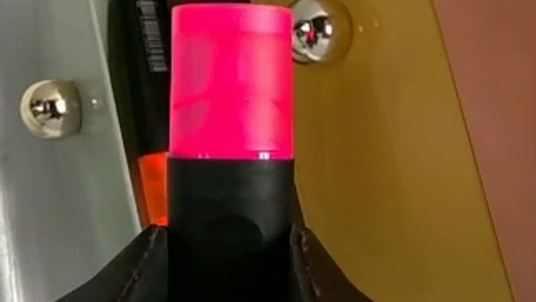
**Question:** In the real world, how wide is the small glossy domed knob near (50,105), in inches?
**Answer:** 0.8 inches

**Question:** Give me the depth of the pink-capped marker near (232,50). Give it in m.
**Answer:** 0.135 meters

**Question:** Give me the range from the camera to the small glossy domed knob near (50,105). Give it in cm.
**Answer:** 23.0 centimeters

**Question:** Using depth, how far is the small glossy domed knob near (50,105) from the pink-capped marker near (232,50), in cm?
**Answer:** 11.7 centimeters

